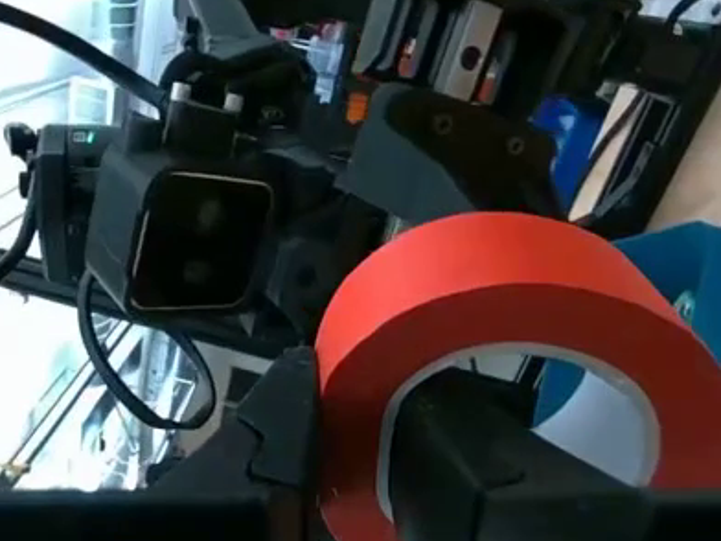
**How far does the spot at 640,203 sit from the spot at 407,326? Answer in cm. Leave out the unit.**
54.1

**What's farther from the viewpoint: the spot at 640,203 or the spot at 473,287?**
spot at 640,203

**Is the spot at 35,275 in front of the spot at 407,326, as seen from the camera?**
No.

